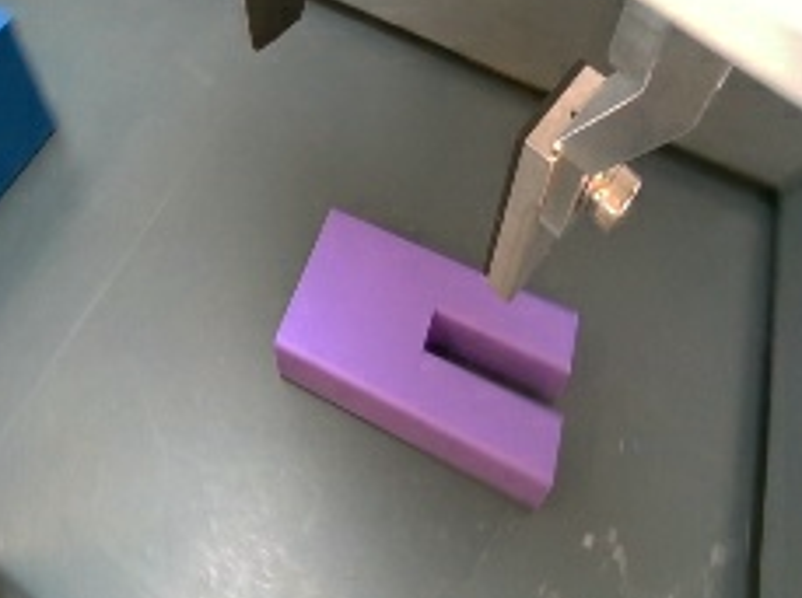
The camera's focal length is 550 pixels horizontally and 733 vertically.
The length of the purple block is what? around 10.0cm
